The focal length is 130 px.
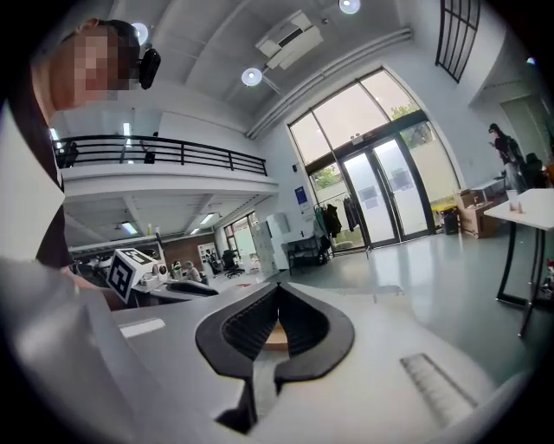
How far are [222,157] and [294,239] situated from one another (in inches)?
120.96

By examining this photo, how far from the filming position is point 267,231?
4016 millimetres

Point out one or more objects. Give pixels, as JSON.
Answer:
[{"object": "tan tray", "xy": [275, 337]}]

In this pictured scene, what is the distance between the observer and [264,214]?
4594 millimetres

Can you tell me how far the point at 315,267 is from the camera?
2.98 meters

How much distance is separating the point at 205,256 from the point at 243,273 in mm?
2004

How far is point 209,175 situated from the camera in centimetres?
253.6

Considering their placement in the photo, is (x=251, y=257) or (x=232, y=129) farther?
(x=251, y=257)

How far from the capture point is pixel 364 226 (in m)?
2.88

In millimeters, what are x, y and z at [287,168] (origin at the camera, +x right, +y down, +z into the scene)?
(260, -1493, 3767)

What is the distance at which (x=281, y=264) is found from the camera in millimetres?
3755

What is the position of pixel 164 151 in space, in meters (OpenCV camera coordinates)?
(-2.505, -1.471, 2.126)

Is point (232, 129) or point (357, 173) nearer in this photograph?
point (357, 173)

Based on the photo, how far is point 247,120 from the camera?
4.19 metres

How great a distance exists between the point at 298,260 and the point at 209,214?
10.614 feet

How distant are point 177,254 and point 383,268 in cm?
708.8

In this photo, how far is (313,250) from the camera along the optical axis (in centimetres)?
328.7
